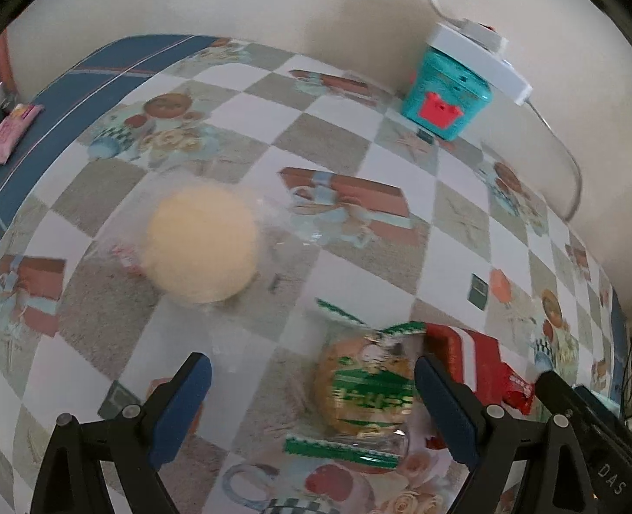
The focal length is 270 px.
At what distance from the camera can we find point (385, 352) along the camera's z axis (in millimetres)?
118

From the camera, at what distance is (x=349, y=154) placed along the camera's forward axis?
202mm

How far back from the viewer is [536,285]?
0.202 meters

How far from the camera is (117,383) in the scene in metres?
0.097

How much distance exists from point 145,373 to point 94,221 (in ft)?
0.346

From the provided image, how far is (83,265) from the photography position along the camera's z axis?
11.7cm

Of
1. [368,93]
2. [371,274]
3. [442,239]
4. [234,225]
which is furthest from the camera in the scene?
[368,93]

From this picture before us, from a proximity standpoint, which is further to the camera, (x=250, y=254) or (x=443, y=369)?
(x=250, y=254)

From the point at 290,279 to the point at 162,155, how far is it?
133mm

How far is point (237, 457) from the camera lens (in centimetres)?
9.8

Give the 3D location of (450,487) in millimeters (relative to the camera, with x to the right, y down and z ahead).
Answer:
(89, 146, 107)

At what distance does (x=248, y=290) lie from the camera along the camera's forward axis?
0.449 ft

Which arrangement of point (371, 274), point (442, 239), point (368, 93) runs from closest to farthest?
point (371, 274) → point (442, 239) → point (368, 93)

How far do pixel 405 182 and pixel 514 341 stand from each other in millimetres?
160

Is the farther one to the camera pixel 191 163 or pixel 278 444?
pixel 191 163

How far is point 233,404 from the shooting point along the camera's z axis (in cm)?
11.0

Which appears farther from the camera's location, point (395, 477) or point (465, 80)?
point (465, 80)

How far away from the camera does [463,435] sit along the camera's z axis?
6.1cm

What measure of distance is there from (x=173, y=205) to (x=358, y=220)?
114mm

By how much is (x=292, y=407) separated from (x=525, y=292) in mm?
227

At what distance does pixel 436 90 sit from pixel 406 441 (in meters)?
0.298

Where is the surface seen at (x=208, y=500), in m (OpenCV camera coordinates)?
(-0.054, 0.119, 0.082)

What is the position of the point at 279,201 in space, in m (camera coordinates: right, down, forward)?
(-0.023, -0.035, 0.166)
